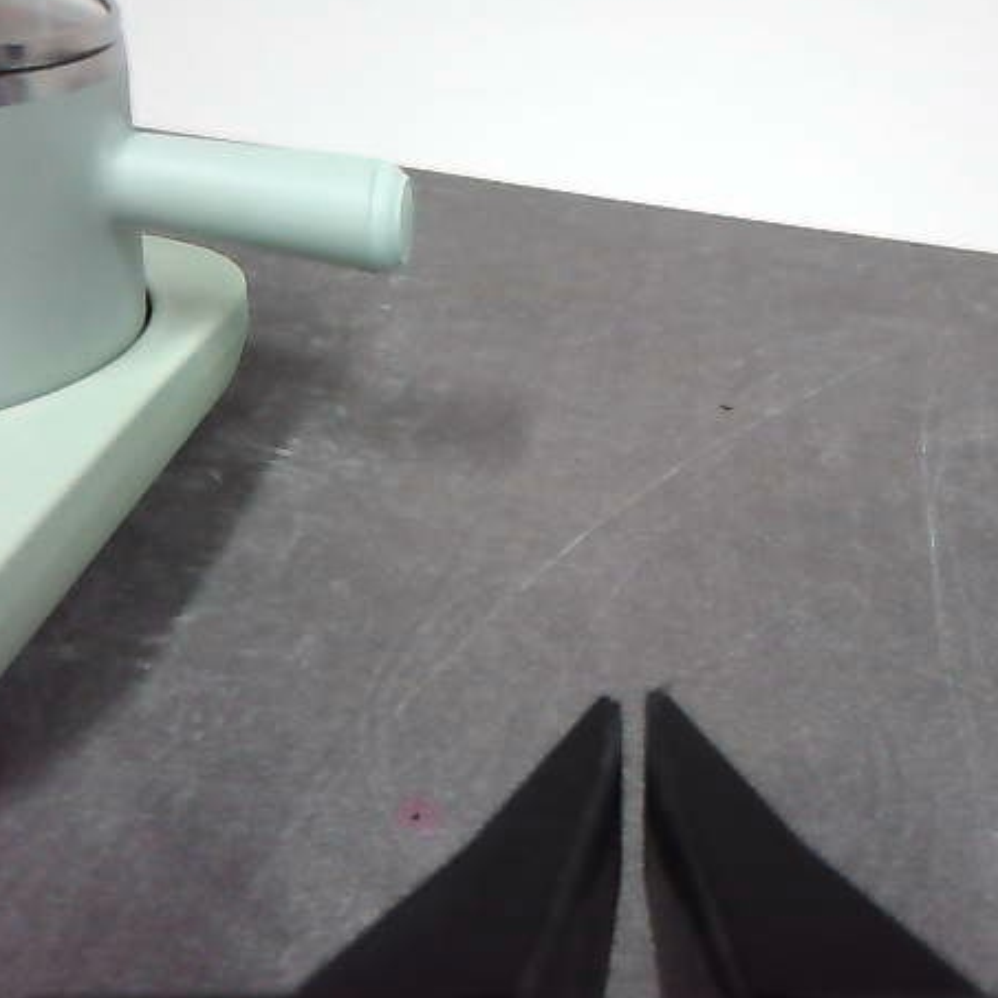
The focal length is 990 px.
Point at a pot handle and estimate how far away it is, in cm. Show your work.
Position in the image: (333, 208)
Edge pixels: (104, 169), (411, 220)
Size in pixels = √((411 - 104)² + (220 - 169)²) = 311 px
True size ≈ 8.4 cm
Depth = focal length · true size / size in pixels = 990 · 8.4 / 311 = 26.7 cm
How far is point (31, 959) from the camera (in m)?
0.205
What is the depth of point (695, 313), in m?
0.543
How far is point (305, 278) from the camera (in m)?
0.505
